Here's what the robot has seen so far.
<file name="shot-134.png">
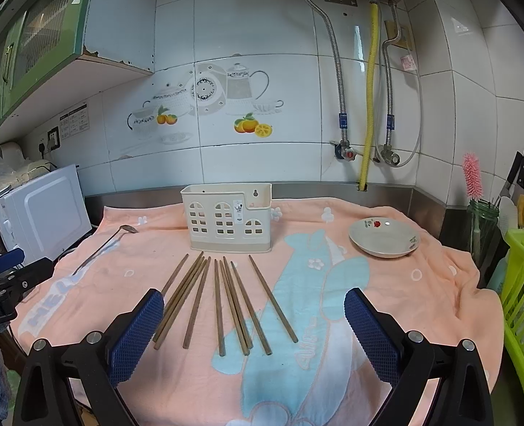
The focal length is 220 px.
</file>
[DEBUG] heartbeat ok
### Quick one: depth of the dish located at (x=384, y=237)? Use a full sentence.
The camera depth at the dish located at (x=384, y=237) is 51.0 cm.

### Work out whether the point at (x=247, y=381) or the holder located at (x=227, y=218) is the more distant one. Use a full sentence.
Of the point at (x=247, y=381) and the holder located at (x=227, y=218), the one with the larger depth is the holder located at (x=227, y=218).

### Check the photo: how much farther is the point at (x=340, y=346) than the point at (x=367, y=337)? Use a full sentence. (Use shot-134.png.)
The additional distance from the camera to the point at (x=340, y=346), beyond the point at (x=367, y=337), is 17.9 cm.

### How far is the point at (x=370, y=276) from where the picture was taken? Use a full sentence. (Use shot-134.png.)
Relative to the camera, the point at (x=370, y=276) sits at a depth of 39.4 cm.

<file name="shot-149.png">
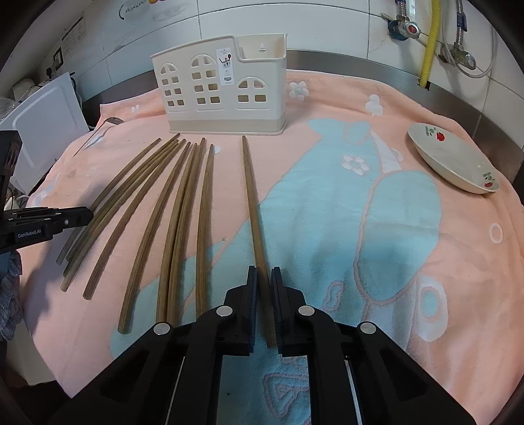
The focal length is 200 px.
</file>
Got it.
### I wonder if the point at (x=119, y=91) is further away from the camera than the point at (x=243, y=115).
Yes

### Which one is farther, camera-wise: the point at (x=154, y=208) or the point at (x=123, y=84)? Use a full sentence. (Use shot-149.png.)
Comparing the point at (x=123, y=84) and the point at (x=154, y=208), the more distant object is the point at (x=123, y=84).

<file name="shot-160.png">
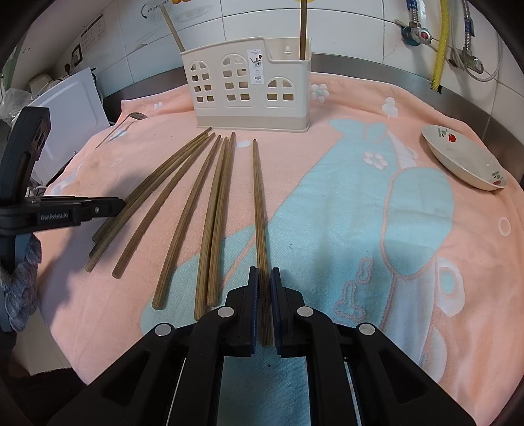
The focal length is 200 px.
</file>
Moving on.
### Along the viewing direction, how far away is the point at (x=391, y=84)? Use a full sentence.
By my estimate, the point at (x=391, y=84) is 25.8 cm from the camera.

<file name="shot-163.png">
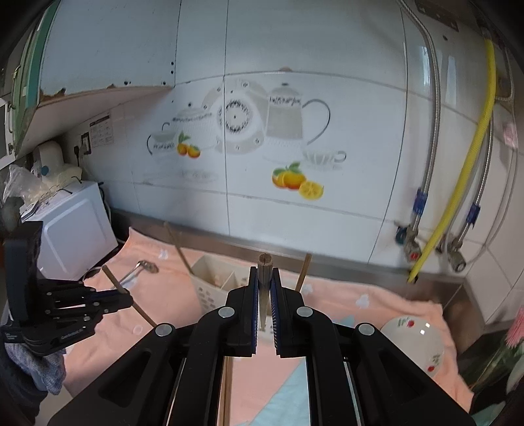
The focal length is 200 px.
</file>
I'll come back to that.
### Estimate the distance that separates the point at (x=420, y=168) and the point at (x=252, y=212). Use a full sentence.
From the point at (x=420, y=168) to the point at (x=252, y=212) it is 35.4 cm.

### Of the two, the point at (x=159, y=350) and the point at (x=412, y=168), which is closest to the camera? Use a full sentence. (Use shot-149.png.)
Between the point at (x=412, y=168) and the point at (x=159, y=350), the nearer to the camera turns out to be the point at (x=159, y=350).

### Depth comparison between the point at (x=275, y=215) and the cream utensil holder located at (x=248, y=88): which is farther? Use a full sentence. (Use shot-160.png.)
Of the two, the point at (x=275, y=215) and the cream utensil holder located at (x=248, y=88), the farther is the cream utensil holder located at (x=248, y=88).

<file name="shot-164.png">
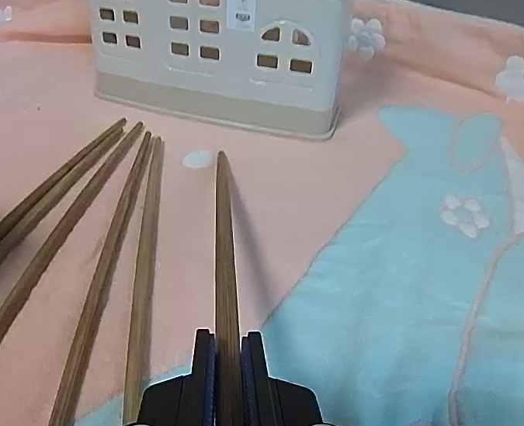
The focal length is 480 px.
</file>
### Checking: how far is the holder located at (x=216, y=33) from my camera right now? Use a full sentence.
Looking through the camera, the holder located at (x=216, y=33) is about 29.7 cm away.

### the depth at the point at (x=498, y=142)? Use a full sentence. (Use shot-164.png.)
The range from the camera to the point at (x=498, y=142) is 35.8 cm.

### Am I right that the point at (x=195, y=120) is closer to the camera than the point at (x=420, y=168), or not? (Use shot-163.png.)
No

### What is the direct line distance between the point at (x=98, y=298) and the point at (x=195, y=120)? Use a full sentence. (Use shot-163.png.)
The straight-line distance between the point at (x=98, y=298) and the point at (x=195, y=120) is 36.6 cm.

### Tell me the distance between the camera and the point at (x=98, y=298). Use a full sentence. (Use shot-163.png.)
The point at (x=98, y=298) is at a depth of 15.4 cm.

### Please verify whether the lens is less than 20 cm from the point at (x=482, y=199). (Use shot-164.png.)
No

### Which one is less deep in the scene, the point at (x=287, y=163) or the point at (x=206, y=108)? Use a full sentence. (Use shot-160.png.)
Looking at the point at (x=287, y=163) and the point at (x=206, y=108), the camera sits closer to the point at (x=287, y=163).

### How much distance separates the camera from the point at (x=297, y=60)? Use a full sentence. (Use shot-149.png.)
The distance between the lens and the point at (x=297, y=60) is 27.2 cm.

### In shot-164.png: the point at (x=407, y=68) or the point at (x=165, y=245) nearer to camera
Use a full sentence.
Measured from the camera, the closer of the point at (x=407, y=68) and the point at (x=165, y=245) is the point at (x=165, y=245).

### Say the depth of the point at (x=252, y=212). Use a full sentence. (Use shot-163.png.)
From the lens, the point at (x=252, y=212) is about 43.4 cm away.

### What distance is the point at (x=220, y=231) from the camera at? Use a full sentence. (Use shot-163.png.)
Measured from the camera, the point at (x=220, y=231) is 49.3 cm away.

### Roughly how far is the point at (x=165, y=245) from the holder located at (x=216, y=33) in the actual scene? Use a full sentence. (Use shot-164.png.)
The actual distance between the point at (x=165, y=245) and the holder located at (x=216, y=33) is close to 14.6 cm.

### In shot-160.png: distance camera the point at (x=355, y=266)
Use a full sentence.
The point at (x=355, y=266) is at a depth of 12.8 cm.

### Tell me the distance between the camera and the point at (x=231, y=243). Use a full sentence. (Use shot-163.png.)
The point at (x=231, y=243) is at a depth of 46.8 cm.

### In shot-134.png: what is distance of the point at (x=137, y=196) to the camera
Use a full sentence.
By my estimate, the point at (x=137, y=196) is 62.7 cm from the camera.

